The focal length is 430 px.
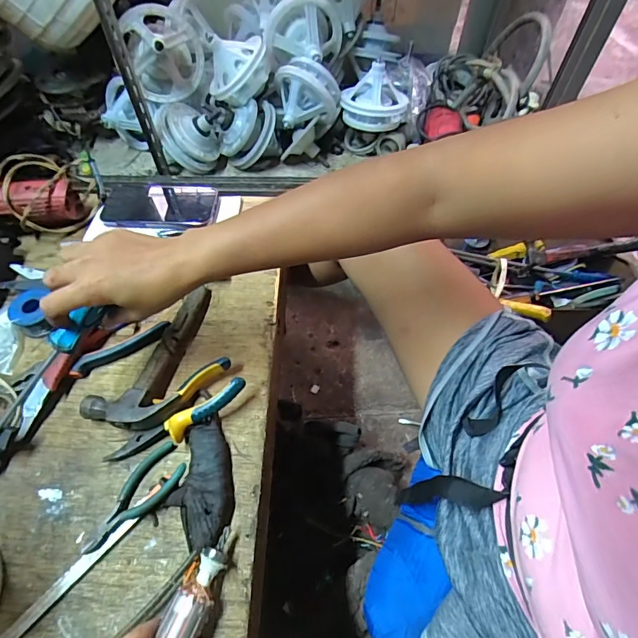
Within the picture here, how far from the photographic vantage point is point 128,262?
1.246 ft

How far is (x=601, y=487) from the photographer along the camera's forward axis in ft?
0.733

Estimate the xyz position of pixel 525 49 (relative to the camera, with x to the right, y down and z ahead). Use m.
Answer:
(0.437, -0.570, 0.913)

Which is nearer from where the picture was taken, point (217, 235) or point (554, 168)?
point (554, 168)

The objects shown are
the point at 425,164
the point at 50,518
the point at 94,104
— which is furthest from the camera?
the point at 94,104

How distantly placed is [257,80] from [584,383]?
0.837 meters

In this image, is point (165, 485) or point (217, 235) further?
point (165, 485)

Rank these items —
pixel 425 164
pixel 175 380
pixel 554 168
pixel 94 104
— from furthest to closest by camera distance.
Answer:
pixel 94 104
pixel 175 380
pixel 425 164
pixel 554 168

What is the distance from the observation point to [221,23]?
36.32 inches

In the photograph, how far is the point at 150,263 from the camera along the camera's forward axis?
0.382 m

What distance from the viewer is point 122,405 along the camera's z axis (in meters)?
0.455

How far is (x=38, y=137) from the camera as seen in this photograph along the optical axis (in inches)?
36.02

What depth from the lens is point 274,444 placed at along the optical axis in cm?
71.2

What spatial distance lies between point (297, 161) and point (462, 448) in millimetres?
723

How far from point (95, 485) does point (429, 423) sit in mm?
387

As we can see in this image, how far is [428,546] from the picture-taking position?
517 mm

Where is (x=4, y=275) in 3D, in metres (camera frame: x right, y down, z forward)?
(-0.412, -0.057, 0.565)

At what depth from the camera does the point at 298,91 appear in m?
0.874

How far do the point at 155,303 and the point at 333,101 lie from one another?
0.705 meters

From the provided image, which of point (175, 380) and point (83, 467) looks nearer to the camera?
point (83, 467)

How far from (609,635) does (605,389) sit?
0.393 feet

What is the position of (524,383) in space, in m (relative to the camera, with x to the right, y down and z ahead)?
(0.224, 0.070, 0.471)

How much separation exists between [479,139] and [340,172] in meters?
0.113
